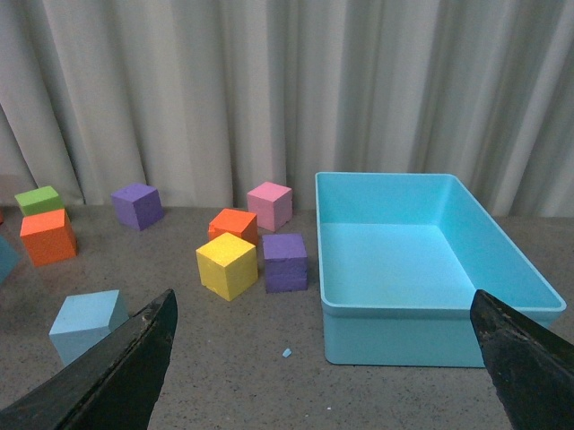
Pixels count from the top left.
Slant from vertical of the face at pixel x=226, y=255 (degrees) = 87 deg
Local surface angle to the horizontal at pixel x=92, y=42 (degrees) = 89 deg
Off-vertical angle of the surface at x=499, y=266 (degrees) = 2 deg
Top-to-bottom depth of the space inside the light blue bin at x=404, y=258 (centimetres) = 9.8 cm
